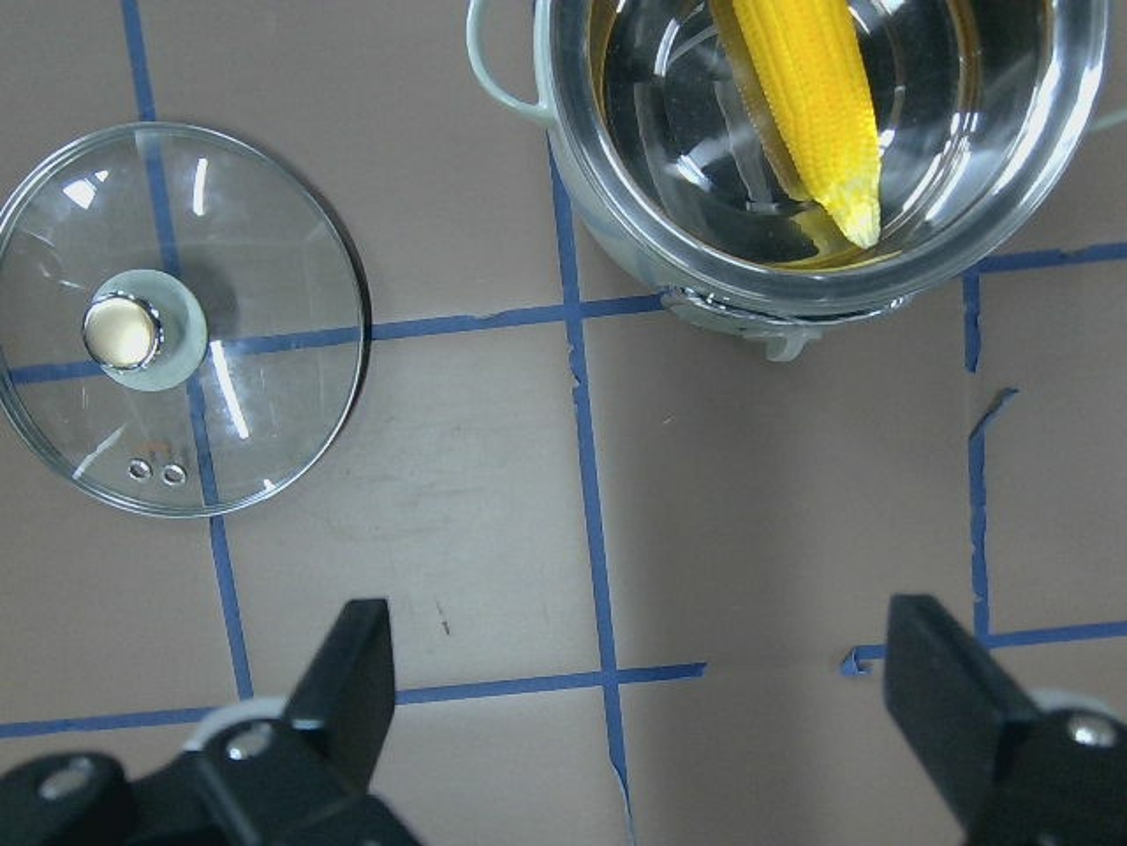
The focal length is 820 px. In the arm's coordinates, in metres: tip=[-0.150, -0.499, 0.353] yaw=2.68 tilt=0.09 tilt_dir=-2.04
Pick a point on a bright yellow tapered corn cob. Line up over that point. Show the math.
Bright yellow tapered corn cob: pixel (803, 48)
Spot straight below the gripper: (610, 417)
Gap right in the image ≈ 0.092 m
Gap up in the image ≈ 0.185 m
Image right, in the arm's axes = (cos(yaw), sin(yaw)) = (cos(2.68), sin(2.68)) = (-0.895, 0.445)
Image up, in the arm's axes = (-sin(yaw), cos(yaw)) = (-0.445, -0.895)
Move = gap right × image right + gap up × image up = 0.092 × (-0.895, 0.445) + 0.185 × (-0.445, -0.895) = (-0.165, -0.125) m
Goal = tip + move = (-0.150, -0.499) + (-0.165, -0.125) = (-0.315, -0.624) m
Length of the move = √((-0.165)² + (-0.125)²) = 0.207 m
Already lined up (within 0.02 m)? 0.207 ≥ 0.02, so no
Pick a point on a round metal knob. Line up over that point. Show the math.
Round metal knob: pixel (124, 335)
Spot straight below the gripper: (610, 417)
Gap right in the image ≈ -0.261 m
Gap up in the image ≈ 0.056 m
Image right, in the arm's axes = (cos(yaw), sin(yaw)) = (cos(2.68), sin(2.68)) = (-0.895, 0.445)
Image up, in the arm's axes = (-sin(yaw), cos(yaw)) = (-0.445, -0.895)
Move = gap right × image right + gap up × image up = -0.261 × (-0.895, 0.445) + 0.056 × (-0.445, -0.895) = (0.209, -0.166) m
Goal = tip + move = (-0.150, -0.499) + (0.209, -0.166) = (0.059, -0.665) m
Length of the move = √(0.209² + (-0.166)²) = 0.267 m
Already lined up (within 0.02 m)? 0.267 ≥ 0.02, so no
